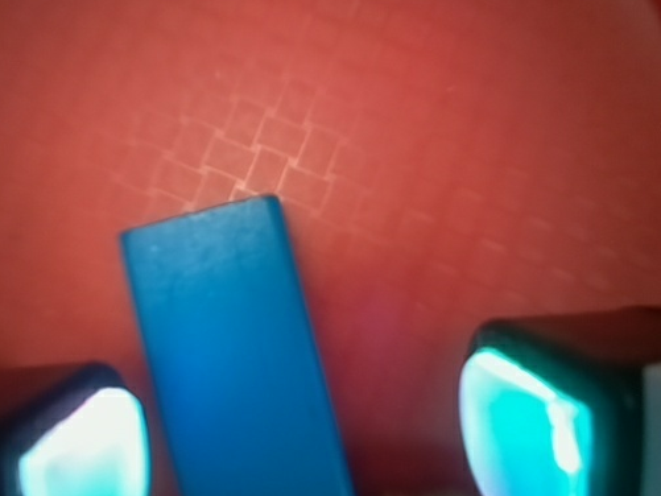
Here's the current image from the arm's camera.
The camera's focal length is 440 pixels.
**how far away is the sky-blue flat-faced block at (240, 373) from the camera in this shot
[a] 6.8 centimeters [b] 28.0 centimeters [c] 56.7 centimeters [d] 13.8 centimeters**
[a] 6.8 centimeters

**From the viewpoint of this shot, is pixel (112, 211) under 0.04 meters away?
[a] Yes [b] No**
[b] No

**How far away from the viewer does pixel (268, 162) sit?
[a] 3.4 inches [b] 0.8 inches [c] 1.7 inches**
[a] 3.4 inches

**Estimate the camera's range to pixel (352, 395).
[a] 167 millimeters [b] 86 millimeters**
[b] 86 millimeters

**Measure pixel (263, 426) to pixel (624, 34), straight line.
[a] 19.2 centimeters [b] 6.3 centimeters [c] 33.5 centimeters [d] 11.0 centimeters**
[d] 11.0 centimeters

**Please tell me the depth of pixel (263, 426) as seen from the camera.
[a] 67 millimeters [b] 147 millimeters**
[a] 67 millimeters

